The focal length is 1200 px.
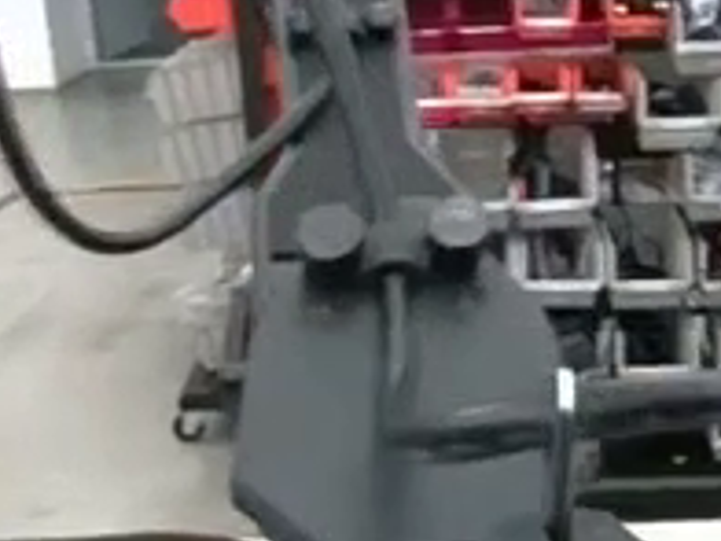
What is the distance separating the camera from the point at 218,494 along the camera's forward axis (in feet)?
7.798

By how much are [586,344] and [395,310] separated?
1.977 metres

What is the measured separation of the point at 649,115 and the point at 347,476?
6.141ft

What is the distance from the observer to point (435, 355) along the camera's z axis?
0.225 metres

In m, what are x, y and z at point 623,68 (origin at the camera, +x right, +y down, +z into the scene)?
(0.446, -0.338, 2.009)

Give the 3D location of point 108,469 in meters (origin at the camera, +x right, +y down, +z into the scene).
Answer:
(-0.530, 0.424, 2.525)

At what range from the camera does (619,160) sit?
2.118 m

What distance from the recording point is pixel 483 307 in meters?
0.232

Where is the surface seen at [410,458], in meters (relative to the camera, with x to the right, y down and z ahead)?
(0.009, 0.034, 0.212)

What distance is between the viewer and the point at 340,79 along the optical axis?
340mm

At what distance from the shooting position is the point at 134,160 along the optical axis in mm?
4569

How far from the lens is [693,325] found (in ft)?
7.017

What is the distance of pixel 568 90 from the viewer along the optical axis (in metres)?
2.027

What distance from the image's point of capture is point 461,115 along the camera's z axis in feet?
6.774

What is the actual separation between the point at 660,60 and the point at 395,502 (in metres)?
1.880
